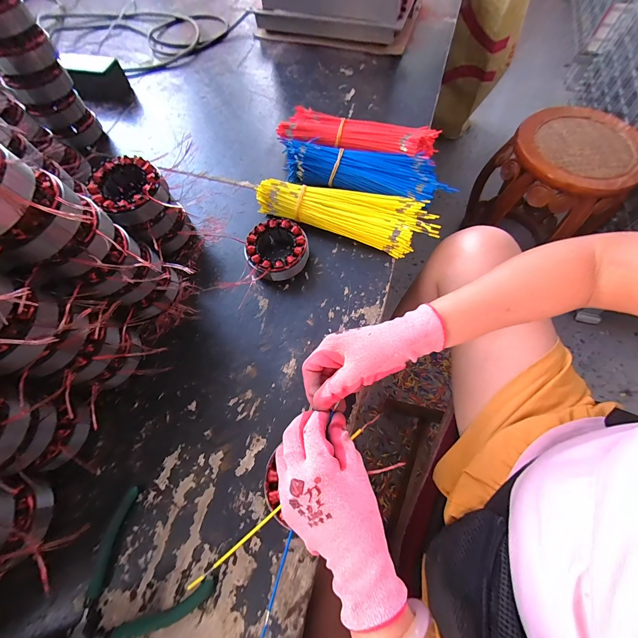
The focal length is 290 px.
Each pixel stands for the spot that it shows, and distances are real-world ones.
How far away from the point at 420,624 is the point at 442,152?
61.62 inches

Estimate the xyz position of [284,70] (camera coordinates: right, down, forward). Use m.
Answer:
(-0.075, -0.537, 0.634)

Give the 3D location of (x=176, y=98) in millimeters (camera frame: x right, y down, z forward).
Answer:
(-296, -457, 606)

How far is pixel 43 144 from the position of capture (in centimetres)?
44.9

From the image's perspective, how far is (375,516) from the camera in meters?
0.24

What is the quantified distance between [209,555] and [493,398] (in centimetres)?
40.2

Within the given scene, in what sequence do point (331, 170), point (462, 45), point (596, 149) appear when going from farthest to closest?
1. point (462, 45)
2. point (596, 149)
3. point (331, 170)

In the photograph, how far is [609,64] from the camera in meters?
0.99

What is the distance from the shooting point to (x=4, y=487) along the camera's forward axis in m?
0.29

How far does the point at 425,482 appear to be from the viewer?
0.49 m

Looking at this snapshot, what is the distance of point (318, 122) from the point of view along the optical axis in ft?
1.63

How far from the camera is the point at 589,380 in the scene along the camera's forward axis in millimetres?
901

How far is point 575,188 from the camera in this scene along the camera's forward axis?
71.0cm

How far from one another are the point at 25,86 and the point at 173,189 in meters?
0.24

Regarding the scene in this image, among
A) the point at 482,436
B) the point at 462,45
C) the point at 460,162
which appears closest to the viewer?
the point at 482,436

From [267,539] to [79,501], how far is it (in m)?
0.22

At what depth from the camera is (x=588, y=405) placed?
378mm

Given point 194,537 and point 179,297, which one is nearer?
point 194,537

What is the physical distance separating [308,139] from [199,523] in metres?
0.56

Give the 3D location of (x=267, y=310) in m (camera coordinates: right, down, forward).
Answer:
(-0.072, -0.012, 0.410)

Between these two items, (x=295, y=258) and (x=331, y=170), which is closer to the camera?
(x=295, y=258)

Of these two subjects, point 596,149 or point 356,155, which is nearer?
point 356,155

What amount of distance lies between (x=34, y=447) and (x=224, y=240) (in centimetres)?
33.5
